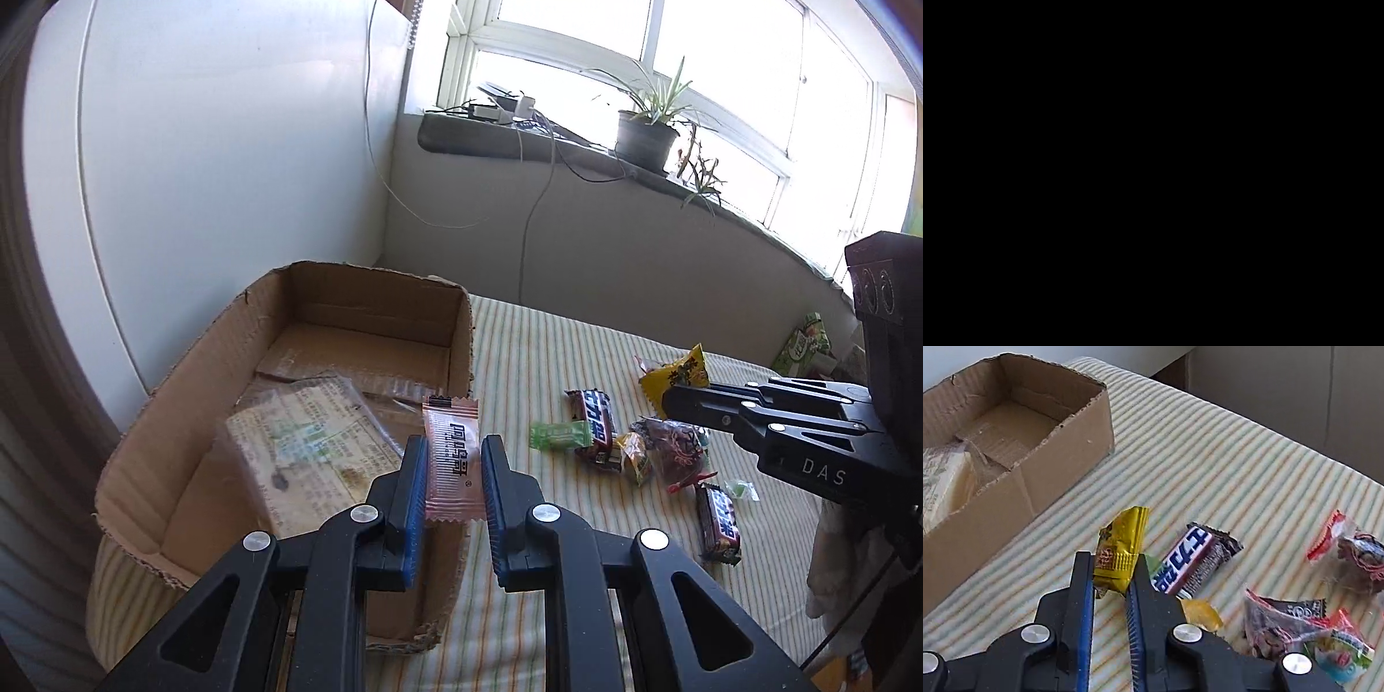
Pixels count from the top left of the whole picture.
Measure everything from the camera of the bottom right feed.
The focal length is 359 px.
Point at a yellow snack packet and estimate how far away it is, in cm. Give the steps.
Location: (1120, 548)
Edges: (1097, 544), (1140, 553)
Span in the image = √((1140 − 1097)² + (553 − 544)²) = 44 px
Actual span ≈ 1.4 cm
Distance from the camera = focal length × actual span / span in the image = 359 × 1.4 / 44 = 11.4 cm
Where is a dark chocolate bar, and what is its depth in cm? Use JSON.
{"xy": [1196, 560], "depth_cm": 20.5}
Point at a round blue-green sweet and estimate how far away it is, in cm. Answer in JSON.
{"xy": [1341, 656], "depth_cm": 14.5}
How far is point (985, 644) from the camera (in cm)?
19.5
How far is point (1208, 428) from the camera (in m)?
0.316
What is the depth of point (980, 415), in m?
0.372
